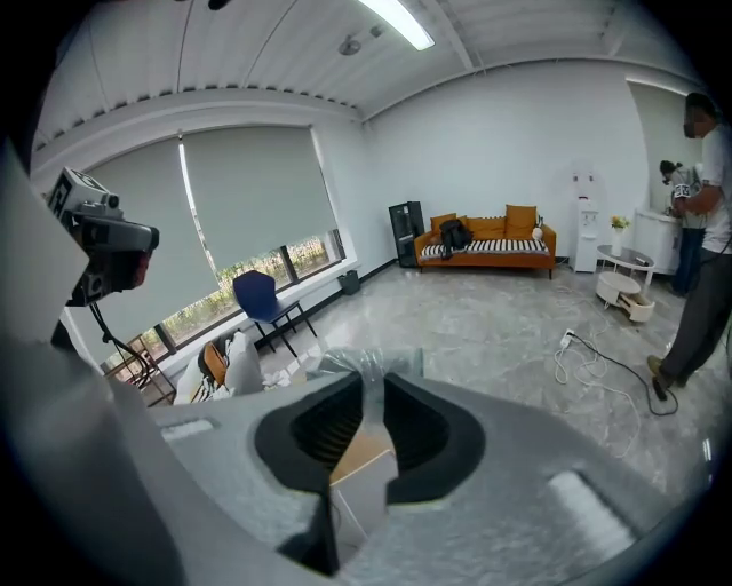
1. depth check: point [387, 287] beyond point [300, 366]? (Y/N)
Y
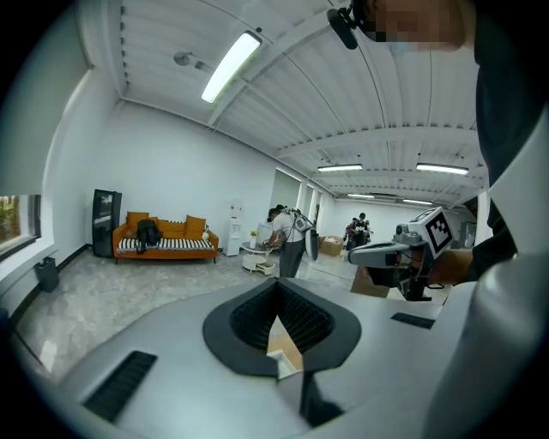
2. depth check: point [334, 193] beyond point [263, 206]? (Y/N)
Y
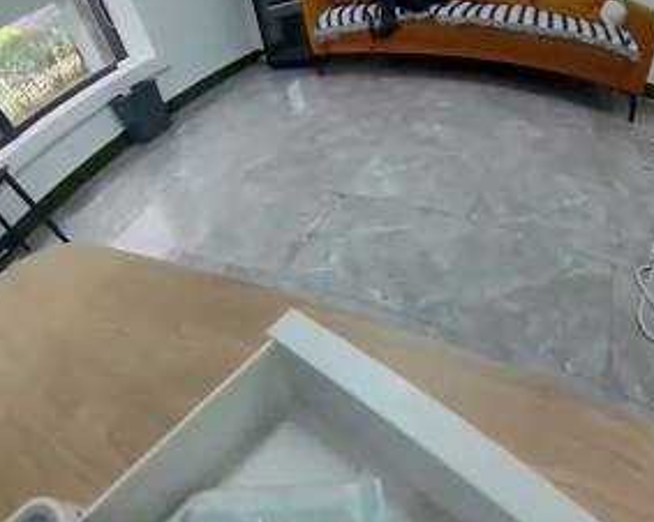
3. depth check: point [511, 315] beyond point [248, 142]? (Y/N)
N
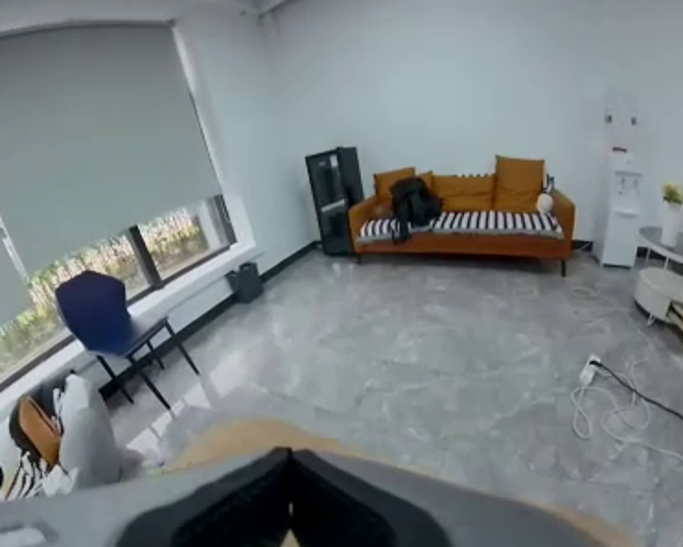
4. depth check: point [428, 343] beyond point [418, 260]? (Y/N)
N
